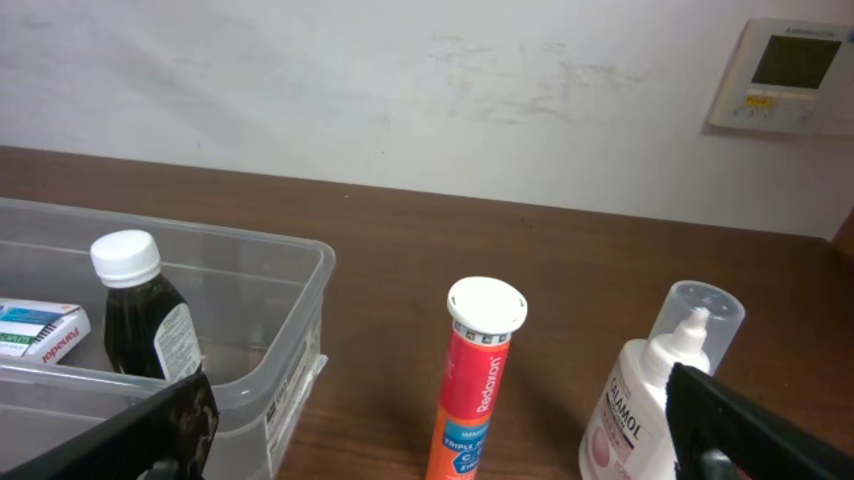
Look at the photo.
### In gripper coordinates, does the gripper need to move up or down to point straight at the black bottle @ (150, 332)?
down

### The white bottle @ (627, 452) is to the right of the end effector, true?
yes

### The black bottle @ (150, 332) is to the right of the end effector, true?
no

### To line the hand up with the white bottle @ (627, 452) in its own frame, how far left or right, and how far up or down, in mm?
103 mm right / 118 mm down

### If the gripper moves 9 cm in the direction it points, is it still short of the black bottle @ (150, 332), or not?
yes

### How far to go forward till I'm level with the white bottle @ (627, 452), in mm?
approx. 82 mm

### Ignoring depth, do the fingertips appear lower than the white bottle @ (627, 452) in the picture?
no

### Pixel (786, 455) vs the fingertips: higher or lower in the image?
lower

